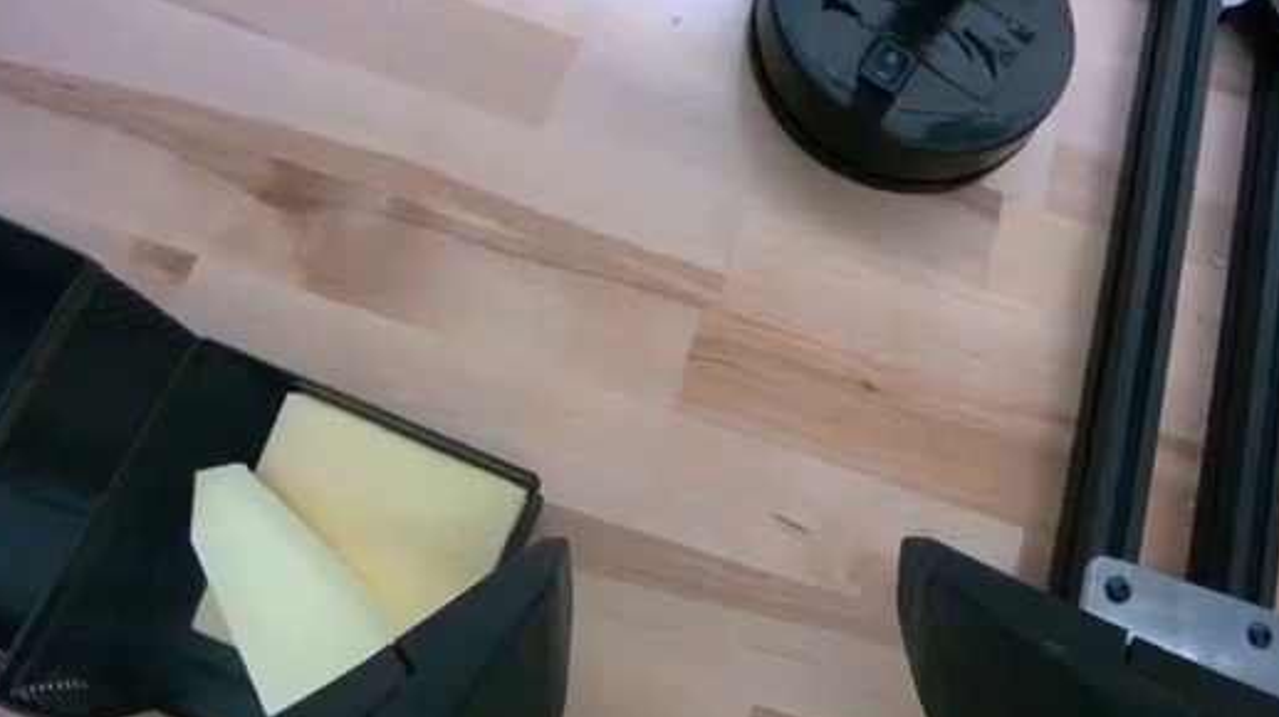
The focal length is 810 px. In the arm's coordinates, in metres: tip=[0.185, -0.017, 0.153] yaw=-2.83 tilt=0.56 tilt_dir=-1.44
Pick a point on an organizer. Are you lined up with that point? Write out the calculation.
Organizer: pixel (65, 396)
Going straight down, the gripper lands at: (652, 581)
Gap right in the picture ≈ -0.140 m
Gap up in the picture ≈ 0.039 m
Picture right, in the arm's axes = (cos(yaw), sin(yaw)) = (cos(-2.83), sin(-2.83)) = (-0.952, -0.307)
Picture up, in the arm's axes = (-sin(yaw), cos(yaw)) = (0.307, -0.952)
Move = gap right * picture right + gap up * picture up = -0.140 * (-0.952, -0.307) + 0.039 * (0.307, -0.952) = (0.145, 0.006) m
Goal = tip + move = (0.185, -0.017) + (0.145, 0.006) = (0.330, -0.011) m
Distance to move = sqrt(0.145^2 + 0.006^2) = 0.145 m
Lined up (within 0.02 m)? 0.145 >= 0.02, so no
